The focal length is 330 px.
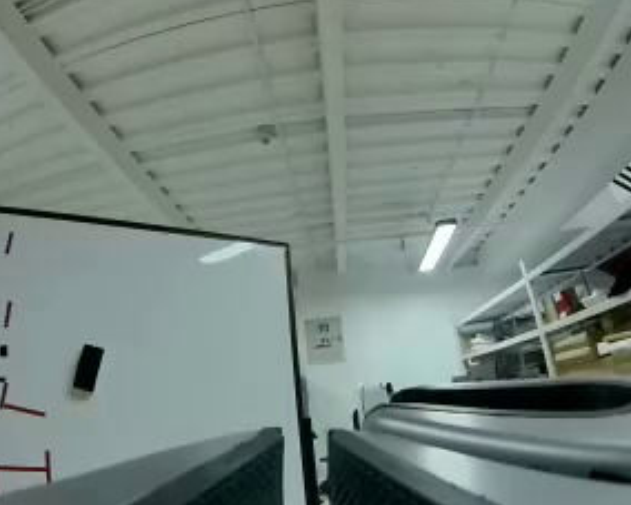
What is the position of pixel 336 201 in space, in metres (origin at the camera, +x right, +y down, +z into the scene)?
(0.183, -0.446, 2.894)

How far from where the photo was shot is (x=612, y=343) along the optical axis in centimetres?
154.0

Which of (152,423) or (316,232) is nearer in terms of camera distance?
(152,423)

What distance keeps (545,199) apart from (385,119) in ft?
6.523

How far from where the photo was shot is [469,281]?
14.333 feet

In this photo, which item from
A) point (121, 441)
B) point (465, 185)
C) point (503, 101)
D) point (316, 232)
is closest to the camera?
point (121, 441)

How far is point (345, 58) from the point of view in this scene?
5.943 ft

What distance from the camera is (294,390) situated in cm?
95.3

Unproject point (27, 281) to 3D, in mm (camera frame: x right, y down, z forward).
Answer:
(-746, 68, 707)

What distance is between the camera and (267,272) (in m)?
1.075

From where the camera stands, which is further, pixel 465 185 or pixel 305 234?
pixel 305 234

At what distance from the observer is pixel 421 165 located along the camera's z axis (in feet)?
9.288

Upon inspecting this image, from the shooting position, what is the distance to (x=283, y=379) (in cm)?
95.2

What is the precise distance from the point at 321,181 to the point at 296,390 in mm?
2220

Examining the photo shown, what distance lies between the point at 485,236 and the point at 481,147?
1.992 m

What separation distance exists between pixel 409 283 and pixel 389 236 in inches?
35.60

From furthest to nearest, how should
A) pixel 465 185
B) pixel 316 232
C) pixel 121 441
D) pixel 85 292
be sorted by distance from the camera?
1. pixel 316 232
2. pixel 465 185
3. pixel 85 292
4. pixel 121 441

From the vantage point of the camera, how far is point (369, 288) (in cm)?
440.4

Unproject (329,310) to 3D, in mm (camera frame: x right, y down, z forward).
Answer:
(189, 755, 4321)

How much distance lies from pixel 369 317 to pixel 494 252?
6.184ft

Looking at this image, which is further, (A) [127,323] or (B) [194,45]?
(B) [194,45]

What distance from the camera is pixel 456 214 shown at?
12.191 feet

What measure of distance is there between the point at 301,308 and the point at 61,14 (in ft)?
12.573
